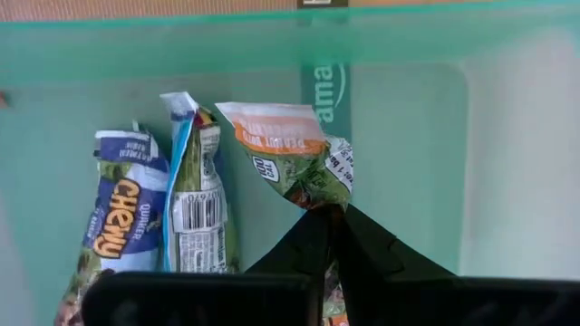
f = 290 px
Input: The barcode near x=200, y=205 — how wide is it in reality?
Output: 1.5 centimeters
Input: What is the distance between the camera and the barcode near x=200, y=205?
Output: 11.8 centimeters
